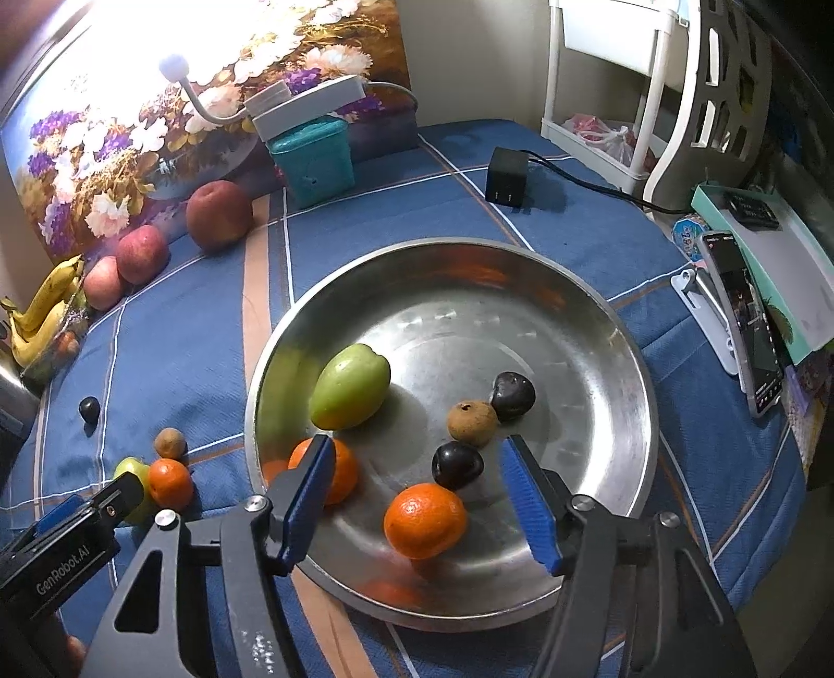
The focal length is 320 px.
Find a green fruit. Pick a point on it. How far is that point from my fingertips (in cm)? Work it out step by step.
Where the fingertips would meet: pixel (418, 446), depth ≈ 12.9 cm
Green fruit: pixel (352, 387), depth ≈ 16.4 cm
Forward = object depth - fingertip depth = 16.4 - 12.9 = 3.5 cm
Right of the fingertips ≈ -3.4 cm
Down from the fingertips ≈ -2.2 cm
Total distance = sqrt(forward^2 + right^2 + down^2) = sqrt(3.5^2 + (-3.4)^2 + (-2.2)^2) = 5.4 cm
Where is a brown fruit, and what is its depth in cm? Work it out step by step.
Pixel: (473, 420)
Edges: (449, 414), (496, 429)
Apparent size = sqrt((496 - 449)^2 + (429 - 414)^2) = 49 px
Actual size ≈ 2.6 cm
Depth = focal length * actual size / apparent size = 320 * 2.6 / 49 = 17.0 cm
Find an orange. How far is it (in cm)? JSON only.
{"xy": [424, 521], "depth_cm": 12.7}
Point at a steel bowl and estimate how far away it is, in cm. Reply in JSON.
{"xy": [462, 312], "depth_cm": 22.2}
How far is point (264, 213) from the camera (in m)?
0.314
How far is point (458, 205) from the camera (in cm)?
28.7
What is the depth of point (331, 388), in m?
0.165
